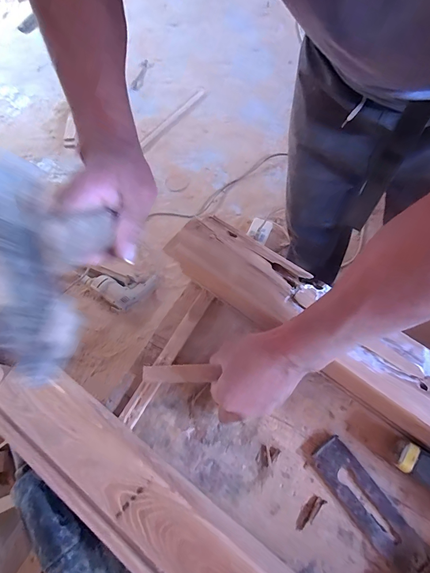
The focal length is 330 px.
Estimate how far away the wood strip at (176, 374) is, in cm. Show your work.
Opposite edges: (142, 373), (221, 373)
Physical size ≈ 10.6 cm
Apparent size = 221 - 142 = 79 px
Distance = focal length * physical size / apparent size = 330 * 10.6 / 79 = 44.3 cm
